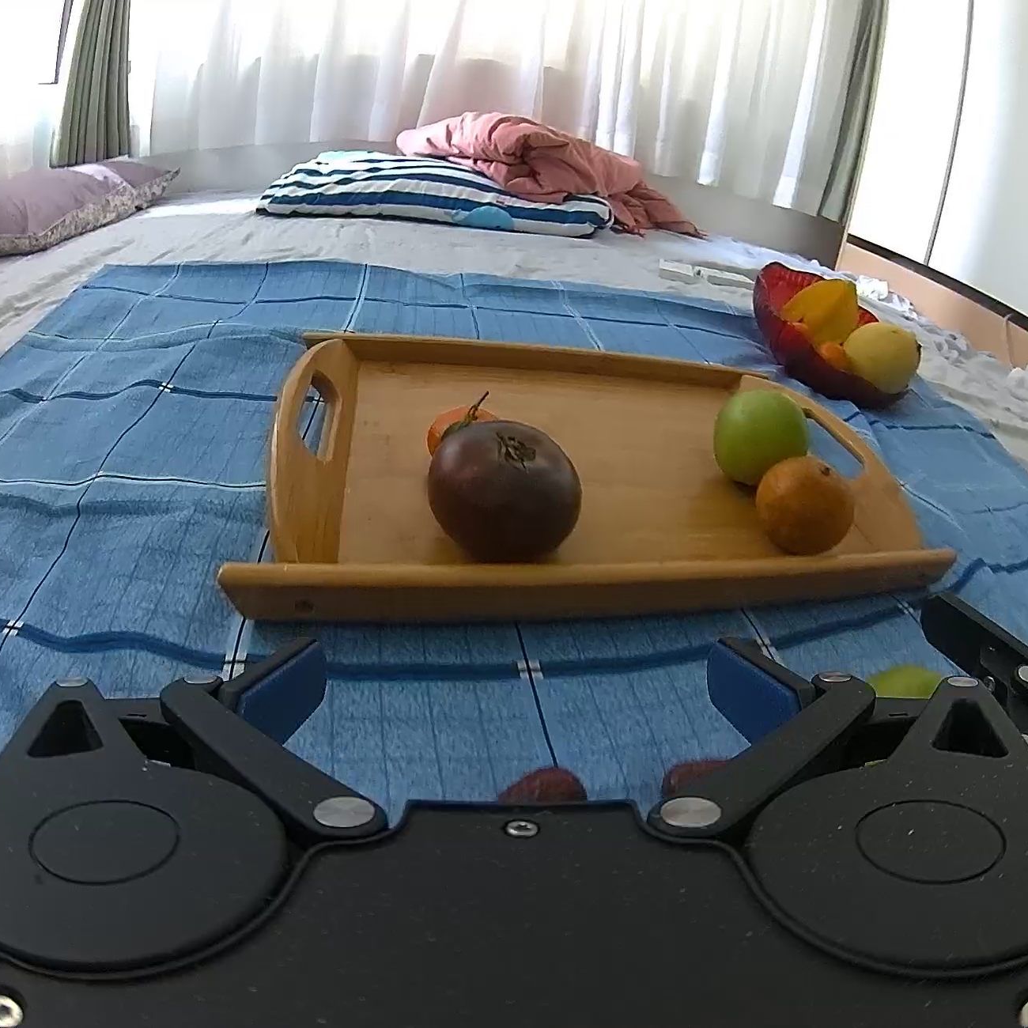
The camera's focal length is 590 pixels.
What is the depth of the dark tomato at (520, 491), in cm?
24.1
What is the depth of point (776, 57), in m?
1.31
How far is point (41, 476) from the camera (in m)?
0.25
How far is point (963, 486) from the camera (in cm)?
41.3
